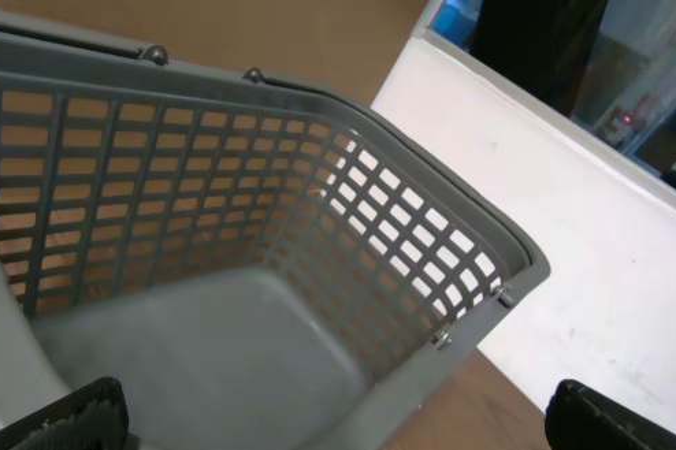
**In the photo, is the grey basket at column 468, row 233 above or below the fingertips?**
above

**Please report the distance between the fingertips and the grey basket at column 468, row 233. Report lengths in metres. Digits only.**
0.379

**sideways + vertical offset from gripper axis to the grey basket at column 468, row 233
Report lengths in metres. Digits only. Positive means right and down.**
[0.135, 0.112]

